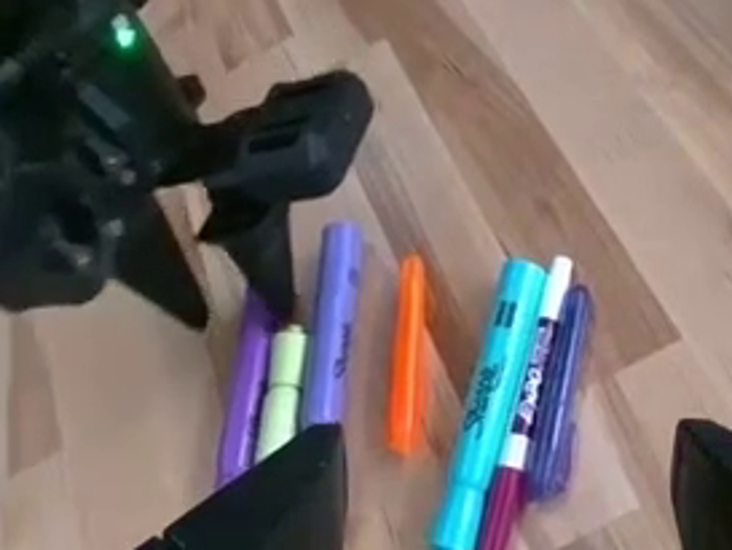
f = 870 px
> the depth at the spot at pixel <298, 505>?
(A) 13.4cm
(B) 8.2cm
B
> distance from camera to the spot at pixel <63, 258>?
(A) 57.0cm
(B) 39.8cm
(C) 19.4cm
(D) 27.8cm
D
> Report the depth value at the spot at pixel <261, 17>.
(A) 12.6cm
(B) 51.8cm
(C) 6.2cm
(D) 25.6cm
B
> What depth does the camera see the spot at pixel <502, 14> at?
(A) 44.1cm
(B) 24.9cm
A
